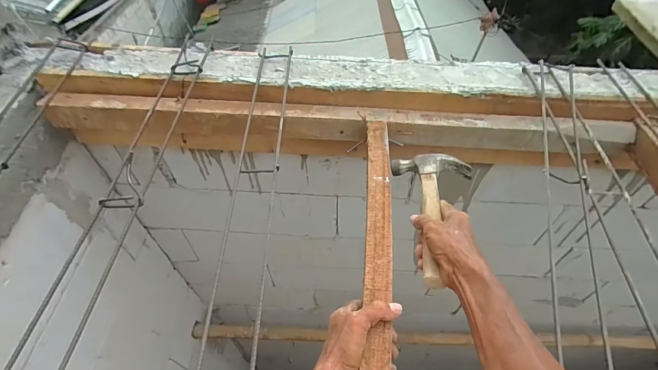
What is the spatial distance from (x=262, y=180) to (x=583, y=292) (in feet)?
3.902

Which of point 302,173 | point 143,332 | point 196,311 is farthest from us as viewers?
point 196,311

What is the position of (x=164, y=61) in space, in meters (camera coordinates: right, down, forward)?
(-0.332, -0.251, 0.714)

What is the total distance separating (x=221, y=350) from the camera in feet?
6.106

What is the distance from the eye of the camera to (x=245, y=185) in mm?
931

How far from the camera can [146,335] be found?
1.120 m

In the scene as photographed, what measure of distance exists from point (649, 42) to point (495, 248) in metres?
0.760

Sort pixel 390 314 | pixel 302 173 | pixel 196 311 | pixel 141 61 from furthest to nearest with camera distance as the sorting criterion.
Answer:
pixel 196 311 → pixel 302 173 → pixel 141 61 → pixel 390 314

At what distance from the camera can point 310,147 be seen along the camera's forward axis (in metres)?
0.780

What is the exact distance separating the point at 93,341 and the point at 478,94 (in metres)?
1.049

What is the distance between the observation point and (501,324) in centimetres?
32.1

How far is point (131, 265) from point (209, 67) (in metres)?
0.668

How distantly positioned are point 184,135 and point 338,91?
1.169ft

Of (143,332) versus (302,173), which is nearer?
(302,173)

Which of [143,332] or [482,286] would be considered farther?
[143,332]

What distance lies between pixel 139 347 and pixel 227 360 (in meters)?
0.959

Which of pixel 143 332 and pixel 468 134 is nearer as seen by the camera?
pixel 468 134

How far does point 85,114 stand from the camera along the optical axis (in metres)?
0.687

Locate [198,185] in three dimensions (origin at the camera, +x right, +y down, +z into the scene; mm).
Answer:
(-344, 2, 926)

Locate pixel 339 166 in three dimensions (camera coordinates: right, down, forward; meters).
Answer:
(0.027, -0.044, 0.821)

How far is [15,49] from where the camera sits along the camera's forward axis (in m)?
0.745

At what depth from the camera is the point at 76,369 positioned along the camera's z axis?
81.4 cm

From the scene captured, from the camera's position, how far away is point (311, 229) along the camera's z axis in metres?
1.055
